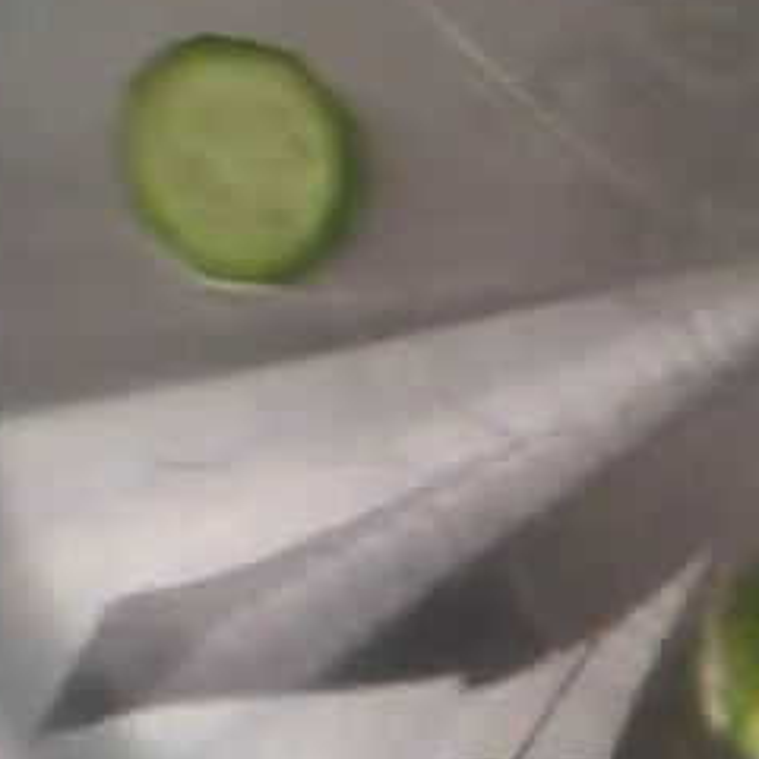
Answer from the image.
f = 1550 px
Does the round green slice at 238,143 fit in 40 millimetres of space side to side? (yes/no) yes
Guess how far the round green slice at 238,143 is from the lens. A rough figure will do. 0.16 metres
